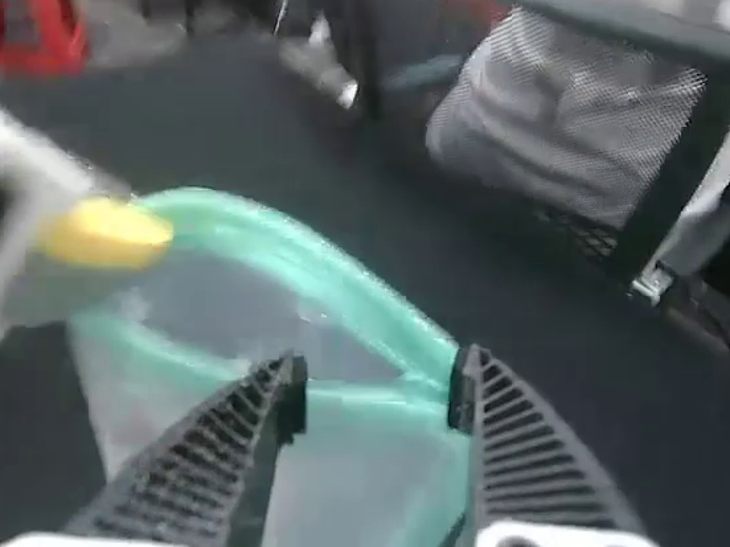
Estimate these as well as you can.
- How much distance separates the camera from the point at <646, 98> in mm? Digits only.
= 555
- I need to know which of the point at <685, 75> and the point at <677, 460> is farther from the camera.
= point at <685, 75>
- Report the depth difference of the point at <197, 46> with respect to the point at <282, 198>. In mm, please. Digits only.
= 124
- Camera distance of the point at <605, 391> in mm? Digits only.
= 382
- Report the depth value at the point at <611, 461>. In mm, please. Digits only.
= 352
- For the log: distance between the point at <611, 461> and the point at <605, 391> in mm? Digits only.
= 47
